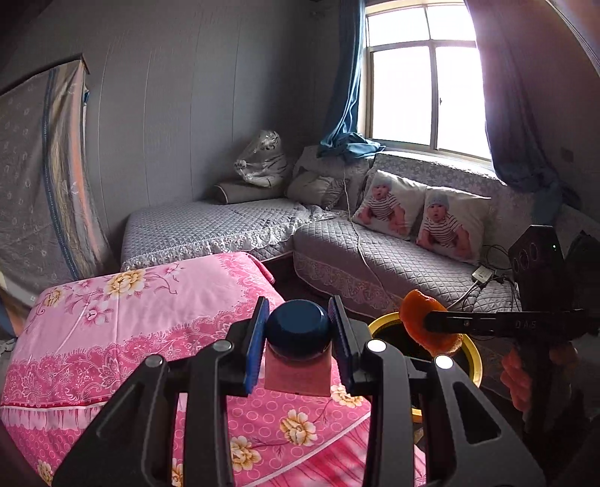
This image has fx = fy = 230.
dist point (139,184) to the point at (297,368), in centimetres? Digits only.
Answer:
195.5
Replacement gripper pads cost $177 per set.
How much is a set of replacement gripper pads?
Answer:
A set of replacement gripper pads costs $177.
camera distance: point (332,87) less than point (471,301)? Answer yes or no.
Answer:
no
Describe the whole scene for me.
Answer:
A gripper holds an object with a dark blue rounded top and a pinkish lower part over a surface covered in a pink floral cloth. To the right, a second gripper device holds something orange above a yellow-rimmed bin. Behind them are grey quilted couches with printed pillows, under a bright window with blue curtains.
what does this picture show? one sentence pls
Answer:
It shows a room seen from a gripper camera, with grippers holding objects near a cloth-covered surface and a sofa by the window.
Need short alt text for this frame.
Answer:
Two grippers at work in a living room
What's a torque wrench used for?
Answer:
It tightens a bolt or nut to a specific torque.
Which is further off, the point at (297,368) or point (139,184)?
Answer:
point (139,184)
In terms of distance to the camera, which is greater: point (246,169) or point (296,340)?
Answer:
point (246,169)
